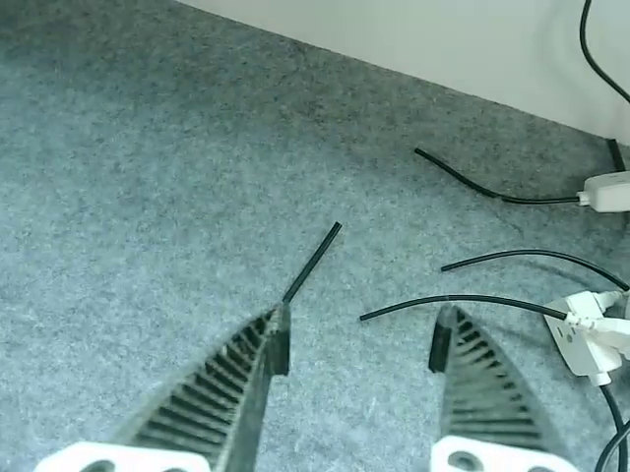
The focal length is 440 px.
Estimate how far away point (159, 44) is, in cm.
39.7
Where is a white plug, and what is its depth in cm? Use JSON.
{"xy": [606, 192], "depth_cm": 31.4}
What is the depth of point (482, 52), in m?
0.33
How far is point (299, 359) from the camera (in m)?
0.29
